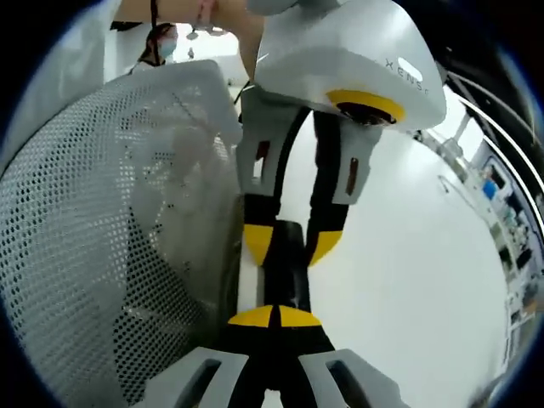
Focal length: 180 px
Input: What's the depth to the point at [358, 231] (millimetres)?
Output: 203 mm
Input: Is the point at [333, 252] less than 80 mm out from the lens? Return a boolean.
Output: False
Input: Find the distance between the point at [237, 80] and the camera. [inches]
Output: 121.1 in
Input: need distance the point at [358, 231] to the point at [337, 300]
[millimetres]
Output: 93 mm
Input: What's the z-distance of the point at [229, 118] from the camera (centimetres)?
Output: 21.3 cm
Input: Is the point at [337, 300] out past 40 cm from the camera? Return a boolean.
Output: False
